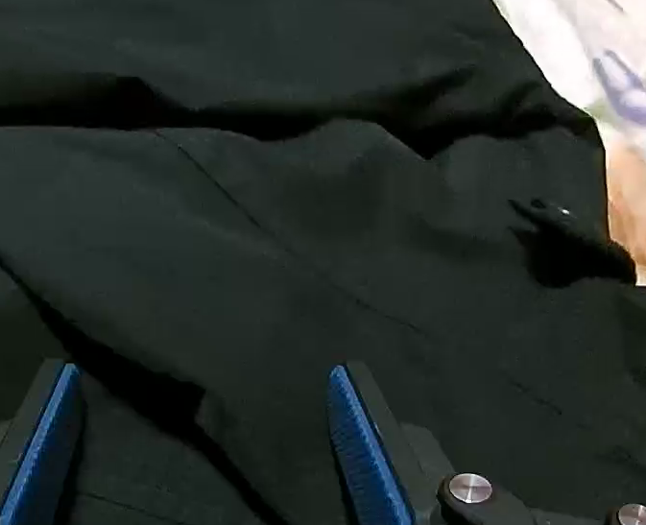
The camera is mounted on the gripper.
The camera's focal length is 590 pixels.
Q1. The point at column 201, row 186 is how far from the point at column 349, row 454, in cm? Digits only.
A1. 8.2

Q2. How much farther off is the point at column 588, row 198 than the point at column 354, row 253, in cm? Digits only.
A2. 4.7

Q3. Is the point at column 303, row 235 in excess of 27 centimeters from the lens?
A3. No.

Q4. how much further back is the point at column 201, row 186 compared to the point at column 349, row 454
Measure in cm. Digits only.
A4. 5.2

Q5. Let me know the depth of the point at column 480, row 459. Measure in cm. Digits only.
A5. 13.0

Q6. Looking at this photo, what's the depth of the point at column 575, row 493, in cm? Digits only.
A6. 13.0

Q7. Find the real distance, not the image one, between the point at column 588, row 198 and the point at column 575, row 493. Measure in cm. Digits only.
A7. 11.6

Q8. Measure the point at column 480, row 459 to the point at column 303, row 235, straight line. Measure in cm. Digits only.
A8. 7.2

